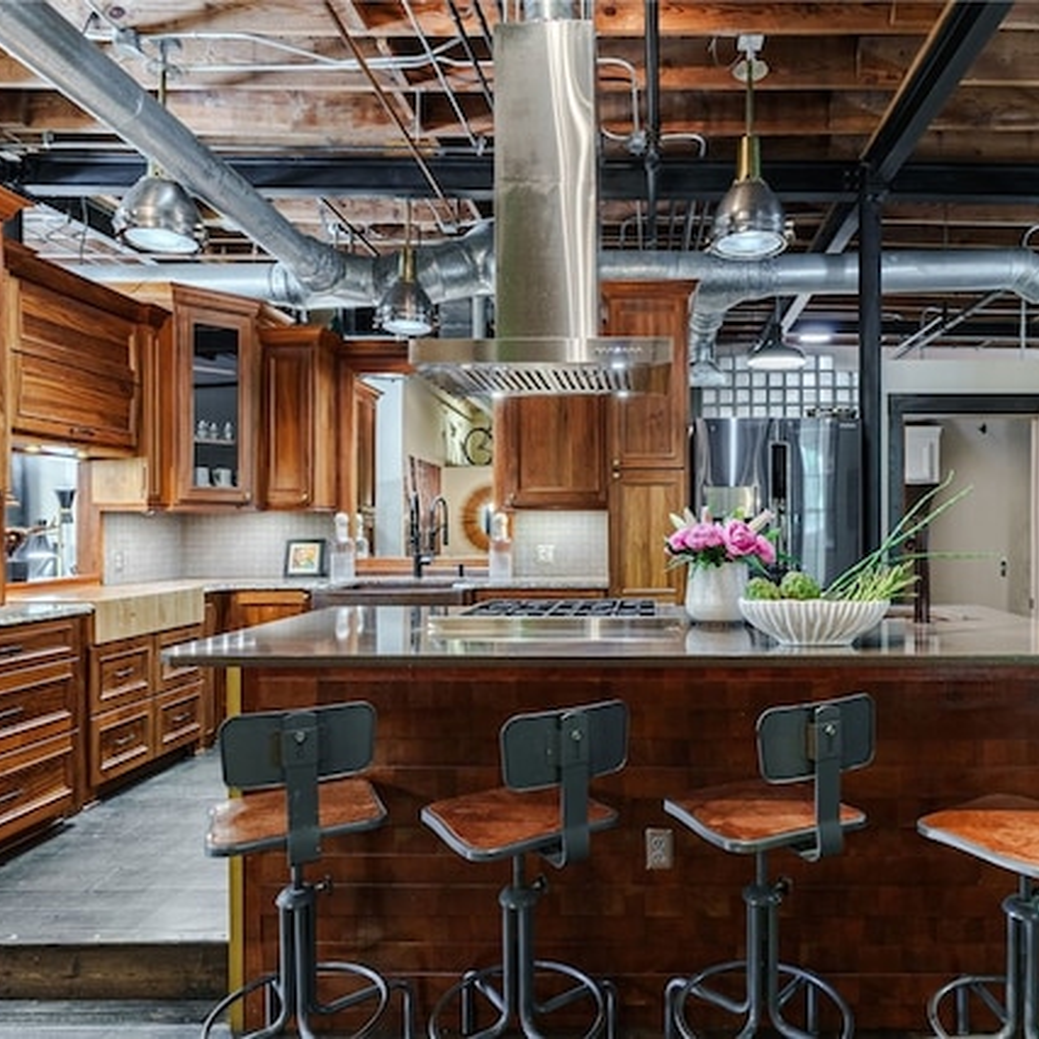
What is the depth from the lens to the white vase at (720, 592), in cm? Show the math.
Edges: (684, 592), (744, 592)
Actual size parallel to the image plane ~ 19.7 cm
Apparent size = 744 - 684 = 60 px
Focal length ~ 910 px
Depth = focal length * actual size / apparent size = 910 * 19.7 / 60 = 298.8 cm
